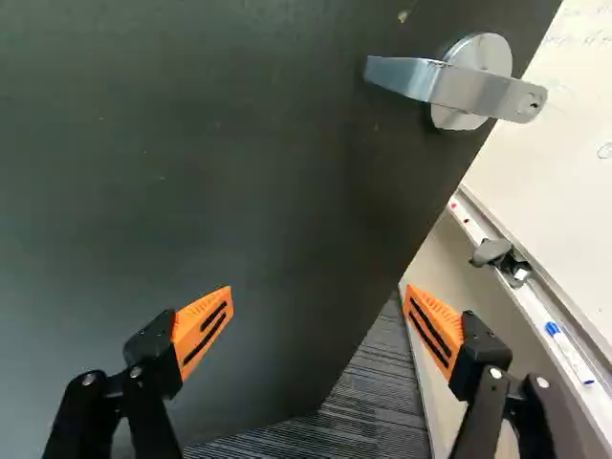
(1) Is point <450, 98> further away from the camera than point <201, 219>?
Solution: no
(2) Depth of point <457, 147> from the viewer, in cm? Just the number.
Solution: 26.1
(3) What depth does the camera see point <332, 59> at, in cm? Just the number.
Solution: 17.3
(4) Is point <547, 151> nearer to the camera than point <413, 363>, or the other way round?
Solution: point <547, 151>
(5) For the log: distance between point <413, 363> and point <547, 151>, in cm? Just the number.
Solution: 94.6
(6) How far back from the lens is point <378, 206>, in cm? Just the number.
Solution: 28.2
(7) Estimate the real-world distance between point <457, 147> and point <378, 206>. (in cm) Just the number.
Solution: 11.0
